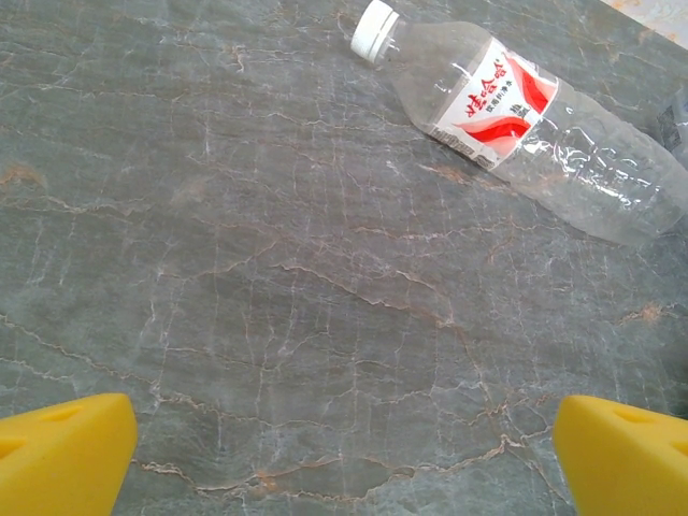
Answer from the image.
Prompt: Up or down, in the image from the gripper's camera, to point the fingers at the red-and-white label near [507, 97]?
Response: Needs to go up.

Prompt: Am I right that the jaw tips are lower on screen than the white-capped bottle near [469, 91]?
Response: Yes.

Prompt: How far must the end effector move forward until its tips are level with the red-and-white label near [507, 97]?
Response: Close to 183 mm.

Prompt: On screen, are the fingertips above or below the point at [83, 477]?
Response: In the 2D image, the fingertips are above the point at [83, 477].

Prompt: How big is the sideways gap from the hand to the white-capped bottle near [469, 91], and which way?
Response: My estimate is 70 mm to the right.

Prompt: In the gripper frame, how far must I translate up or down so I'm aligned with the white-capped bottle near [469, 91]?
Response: Move 53 mm up.

